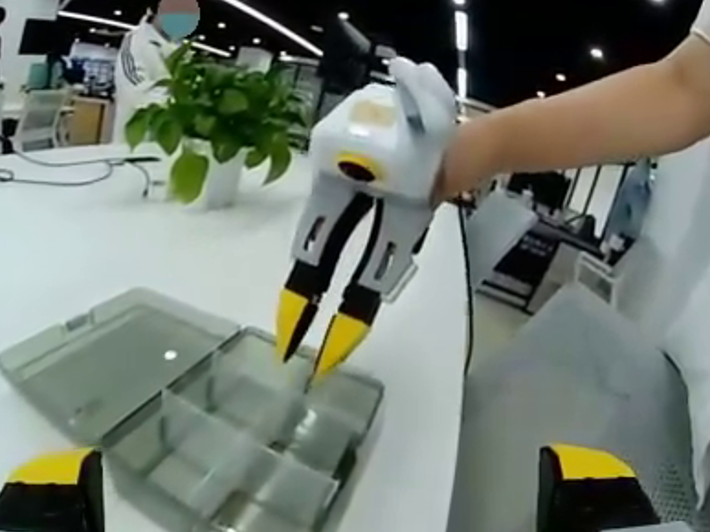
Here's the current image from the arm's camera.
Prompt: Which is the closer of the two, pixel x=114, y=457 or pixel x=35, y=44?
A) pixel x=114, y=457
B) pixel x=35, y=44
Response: A

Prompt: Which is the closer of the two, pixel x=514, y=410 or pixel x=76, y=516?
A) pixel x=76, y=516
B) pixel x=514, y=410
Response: A

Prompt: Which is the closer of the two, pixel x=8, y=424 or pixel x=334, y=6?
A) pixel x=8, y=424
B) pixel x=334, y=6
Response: A

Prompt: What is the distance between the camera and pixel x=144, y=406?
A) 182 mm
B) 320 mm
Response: A

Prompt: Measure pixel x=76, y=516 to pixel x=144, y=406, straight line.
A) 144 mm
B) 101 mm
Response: A

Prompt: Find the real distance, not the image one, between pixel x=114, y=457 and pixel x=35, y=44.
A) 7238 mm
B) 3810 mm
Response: B

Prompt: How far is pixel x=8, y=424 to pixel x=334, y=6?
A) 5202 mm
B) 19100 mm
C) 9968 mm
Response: A

